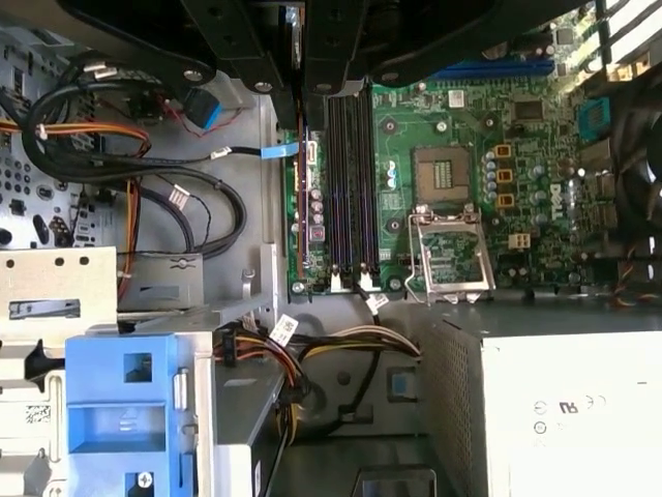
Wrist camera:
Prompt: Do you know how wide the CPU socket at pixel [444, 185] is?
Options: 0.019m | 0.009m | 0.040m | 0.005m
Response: 0.040m

